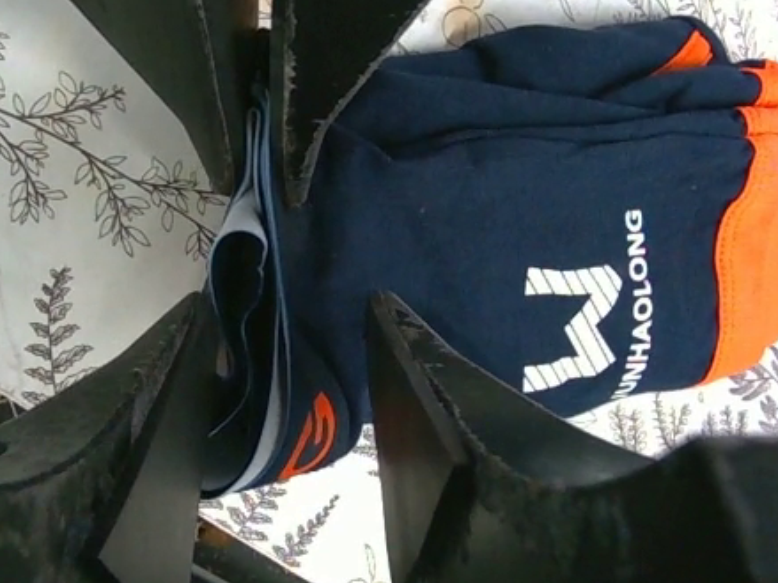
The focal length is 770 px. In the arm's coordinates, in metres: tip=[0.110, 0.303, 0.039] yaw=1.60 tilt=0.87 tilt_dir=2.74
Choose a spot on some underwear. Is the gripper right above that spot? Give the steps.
Underwear: at (555, 172)
Spot straight below the gripper: (290, 311)
Error right in the image ≈ 0.077 m
Error up in the image ≈ 0.025 m
Image right, in the arm's axes = (cos(yaw), sin(yaw)) = (cos(1.60), sin(1.60)) = (-0.029, 1.000)
Image up, in the arm's axes = (-sin(yaw), cos(yaw)) = (-1.000, -0.029)
Move = error right · image right + error up · image up = 0.077 · (-0.029, 1.000) + 0.025 · (-1.000, -0.029) = (-0.027, 0.076) m
New position = tip + move = (0.110, 0.303) + (-0.027, 0.076) = (0.083, 0.379) m
Length of the move = √((-0.027)² + 0.076²) = 0.081 m
Lined up (within 0.02 m)? 0.081 ≥ 0.02, so no
